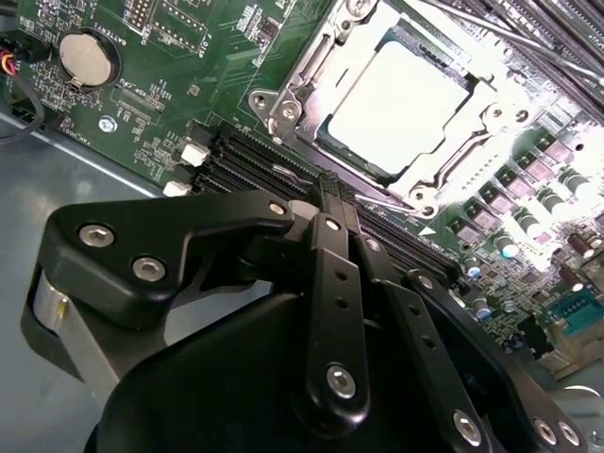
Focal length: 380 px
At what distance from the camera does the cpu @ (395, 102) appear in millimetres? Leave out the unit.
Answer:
147
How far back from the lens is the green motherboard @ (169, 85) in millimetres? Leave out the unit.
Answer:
156
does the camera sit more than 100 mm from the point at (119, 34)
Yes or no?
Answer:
yes
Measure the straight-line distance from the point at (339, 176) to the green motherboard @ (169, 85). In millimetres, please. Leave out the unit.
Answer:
83
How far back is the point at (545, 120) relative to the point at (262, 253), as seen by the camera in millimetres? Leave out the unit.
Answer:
47
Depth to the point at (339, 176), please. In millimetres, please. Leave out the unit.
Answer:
174
